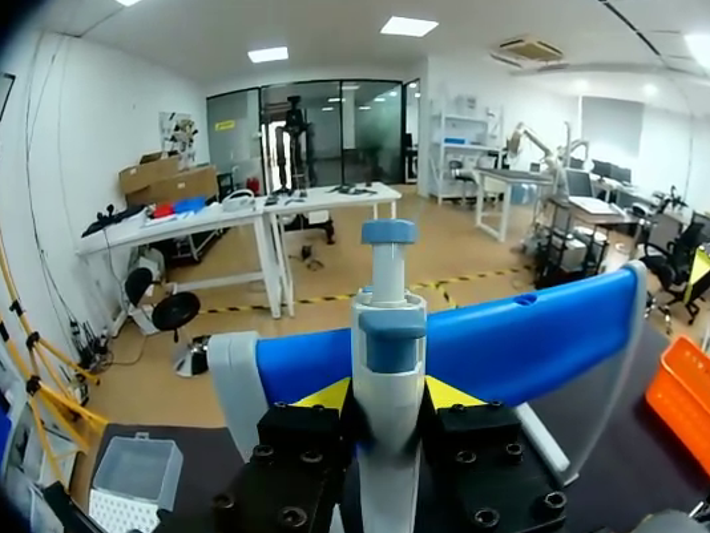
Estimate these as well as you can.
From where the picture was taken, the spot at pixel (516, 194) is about 4.2 m away.
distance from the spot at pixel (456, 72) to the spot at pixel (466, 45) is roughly 0.7 m
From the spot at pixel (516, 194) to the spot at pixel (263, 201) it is 4.3 m.
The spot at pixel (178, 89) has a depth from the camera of 3.2 m.
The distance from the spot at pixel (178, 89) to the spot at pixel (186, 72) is 0.4 m.
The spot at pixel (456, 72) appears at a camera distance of 3.6 m.
